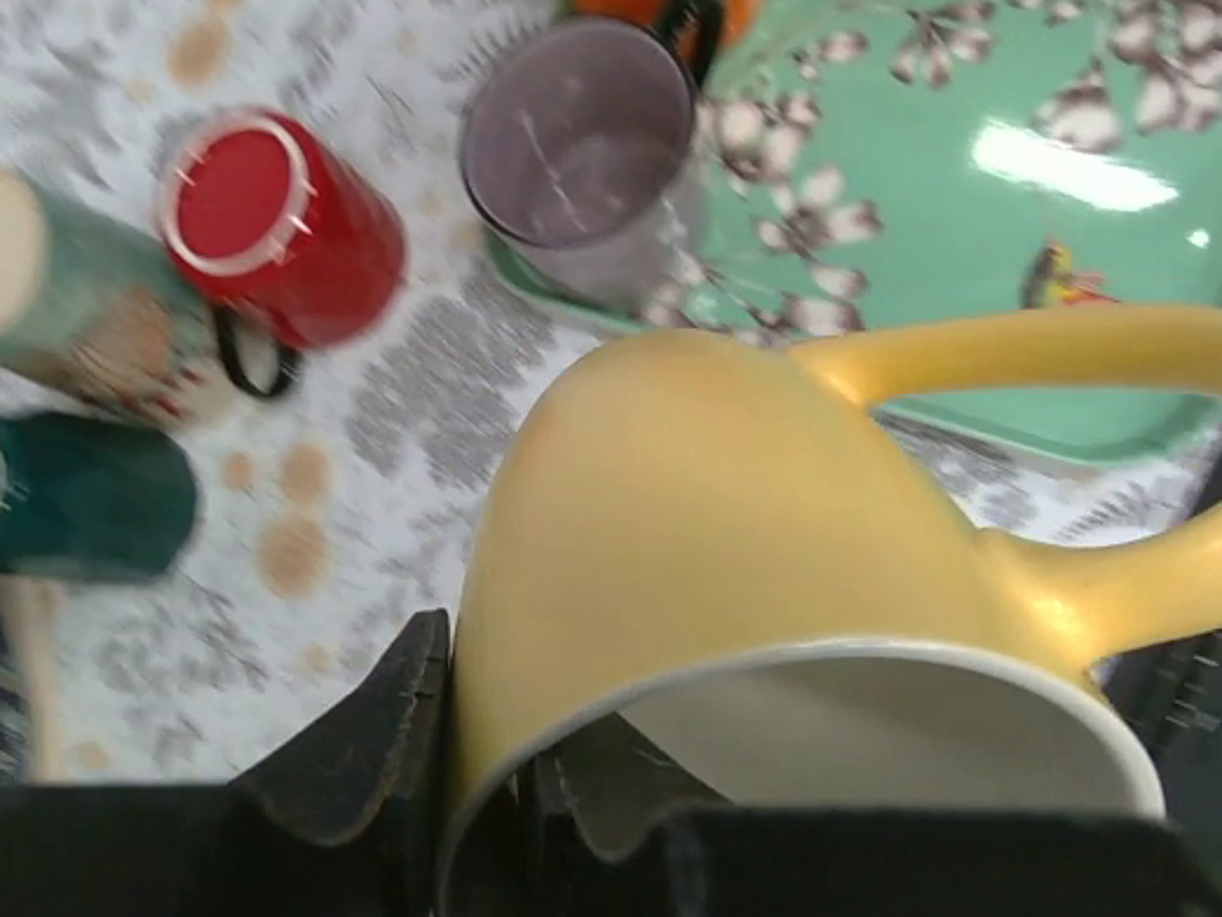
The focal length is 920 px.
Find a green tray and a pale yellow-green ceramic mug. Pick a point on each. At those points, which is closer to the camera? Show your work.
Green tray: pixel (972, 120), depth ~ 37.2 cm
Pale yellow-green ceramic mug: pixel (716, 564), depth ~ 9.3 cm
Comparison: 9.3 < 37.2
Answer: pale yellow-green ceramic mug
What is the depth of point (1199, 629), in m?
0.092
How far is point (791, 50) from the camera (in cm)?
39.7
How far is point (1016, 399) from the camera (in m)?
0.357
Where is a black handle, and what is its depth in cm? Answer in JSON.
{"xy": [695, 3], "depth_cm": 33.6}
